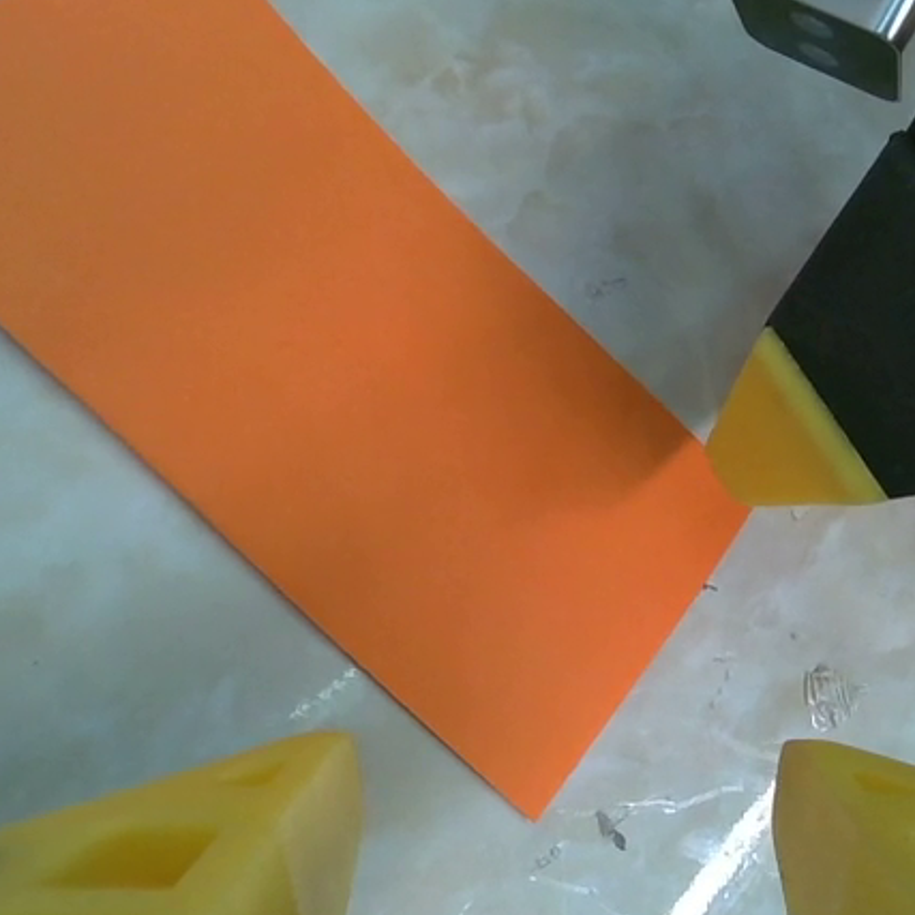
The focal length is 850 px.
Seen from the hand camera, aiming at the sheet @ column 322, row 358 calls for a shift up.
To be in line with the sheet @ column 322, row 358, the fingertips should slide 5.4 centimetres left.
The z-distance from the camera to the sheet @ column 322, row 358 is 18.2 centimetres.
